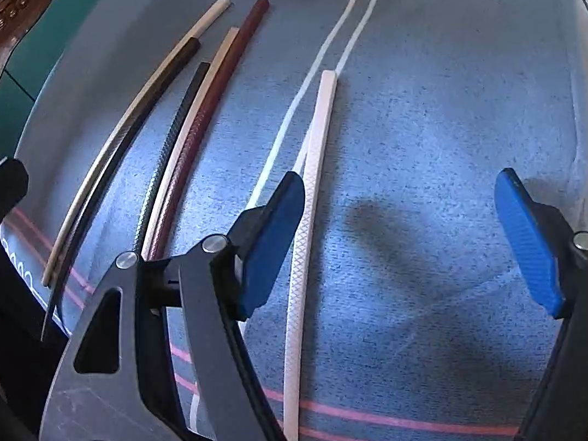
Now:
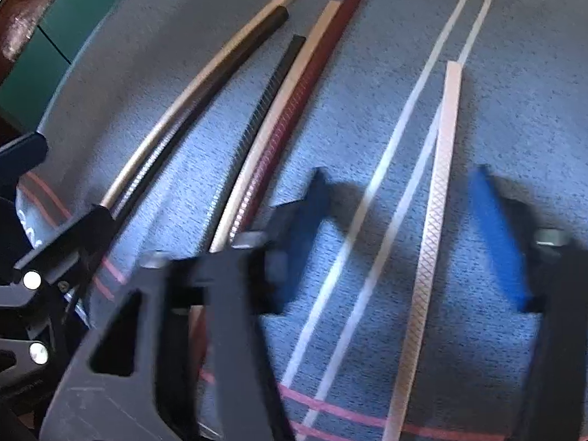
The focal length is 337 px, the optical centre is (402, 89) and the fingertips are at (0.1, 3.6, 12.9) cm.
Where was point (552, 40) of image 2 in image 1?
[427, 38]
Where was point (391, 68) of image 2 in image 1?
[277, 82]
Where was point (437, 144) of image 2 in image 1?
[308, 146]
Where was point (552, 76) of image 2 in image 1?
[423, 73]
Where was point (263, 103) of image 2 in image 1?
[176, 124]
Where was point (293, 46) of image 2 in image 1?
[199, 72]
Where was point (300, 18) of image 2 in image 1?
[209, 45]
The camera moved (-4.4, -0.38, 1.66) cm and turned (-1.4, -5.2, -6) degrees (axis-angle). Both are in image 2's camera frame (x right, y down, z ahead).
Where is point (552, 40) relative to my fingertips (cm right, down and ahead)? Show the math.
Same point in image 1: (427, 38)
Lens distortion: too large to triangulate
Estimated depth ≈ 15.9 cm
Right of the camera ≈ 7.7 cm
Down from the camera ≈ -2.5 cm
Offset = (right, down, depth) − fingertips = (7.7, -2.5, 15.9) − (0.1, 3.6, 12.9) = (7.6, -6.1, 3.0) cm
Between the fingers? no
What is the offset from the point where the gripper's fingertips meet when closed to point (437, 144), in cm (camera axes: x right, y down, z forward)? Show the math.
Same point in image 1: (308, 146)
Lens distortion: small
Corrected for the turn = (308, 146) rotated by (1.4, 5.2, 6) degrees = (336, 128)
Parallax in x = 336 − 437 = -101 px
Pixels from centre = 336 − 402 = -66 px
Depth = (focal length × move right − pixels from centre × move ahead) / parallax = (337 × (-4.4) − (-66) × 1.66) / (-101) = (-1482.8 − (-109.56)) / (-101) = -1373.24 / (-101) = 13.6 cm
Right of the camera = (x − centre x) × depth / focal length = (437 − 402) × 13.6 / 337 = 1.4 cm
Down from the camera = (y − centre y) × depth / focal length = (144 − 89) × 13.6 / 337 = 2.2 cm
Offset = (right, down, depth) − fingertips = (1.4, 2.2, 13.6) − (0.1, 3.6, 12.9) = (1.3, -1.4, 0.7) cm
Between the fingers? maybe
